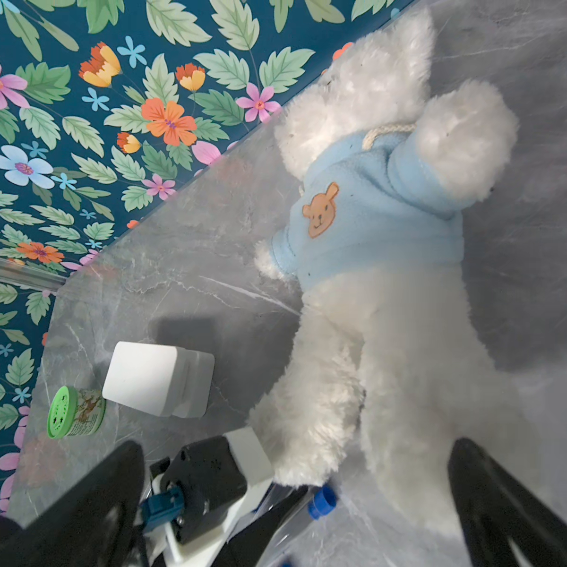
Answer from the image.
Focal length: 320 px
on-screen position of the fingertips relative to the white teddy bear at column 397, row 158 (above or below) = below
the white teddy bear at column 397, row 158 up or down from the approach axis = up
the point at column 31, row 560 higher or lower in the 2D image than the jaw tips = lower
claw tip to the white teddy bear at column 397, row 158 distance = 141 millimeters
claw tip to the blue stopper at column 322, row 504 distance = 178 millimeters
